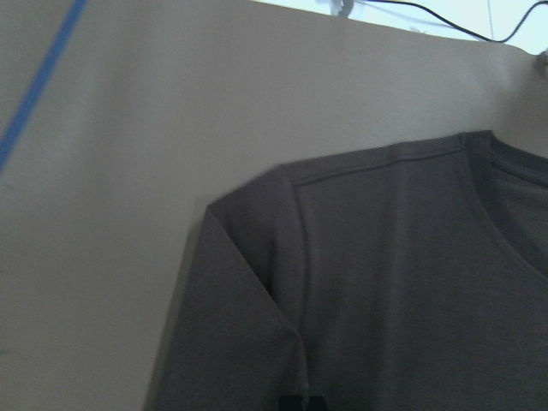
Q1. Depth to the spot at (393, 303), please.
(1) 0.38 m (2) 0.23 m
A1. 2

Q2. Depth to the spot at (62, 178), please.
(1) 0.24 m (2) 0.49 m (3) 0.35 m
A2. 1

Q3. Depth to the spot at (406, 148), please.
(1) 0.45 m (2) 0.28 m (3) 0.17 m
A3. 2

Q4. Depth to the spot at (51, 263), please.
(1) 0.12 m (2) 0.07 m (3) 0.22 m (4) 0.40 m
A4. 3

